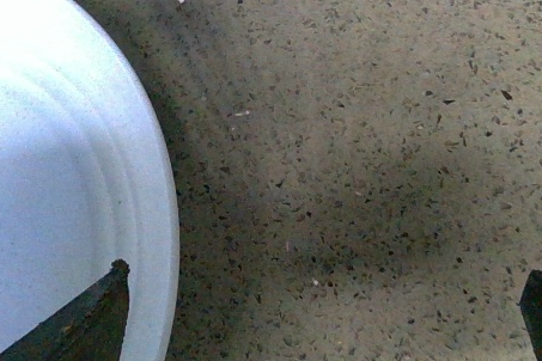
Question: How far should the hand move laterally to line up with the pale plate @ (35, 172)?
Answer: 9.4 cm left

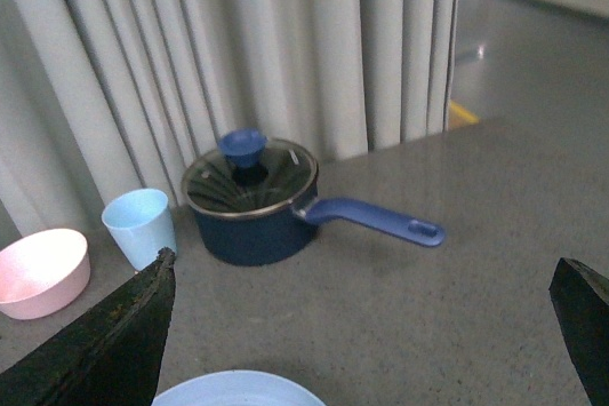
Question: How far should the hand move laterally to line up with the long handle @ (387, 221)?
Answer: 5.5 cm right

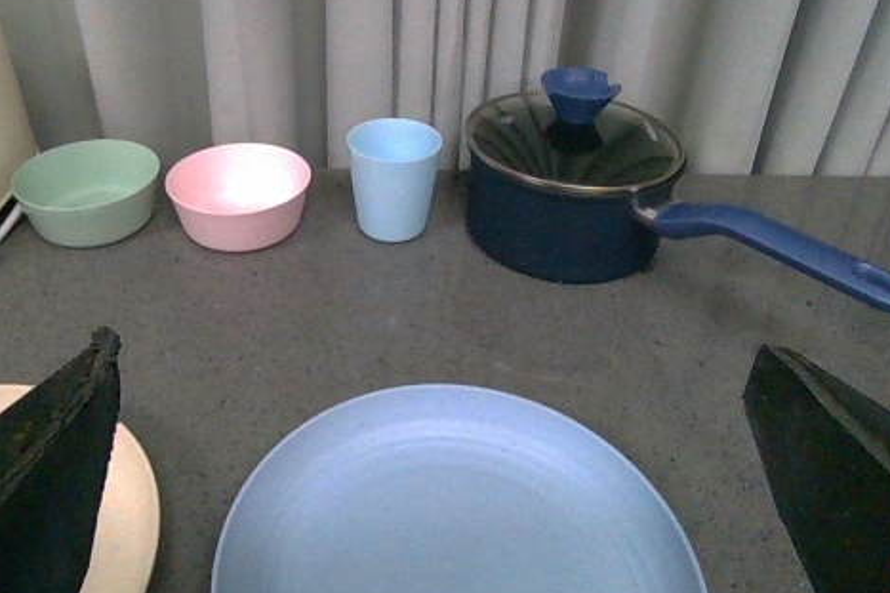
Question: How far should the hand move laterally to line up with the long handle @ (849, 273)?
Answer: 26.9 cm right

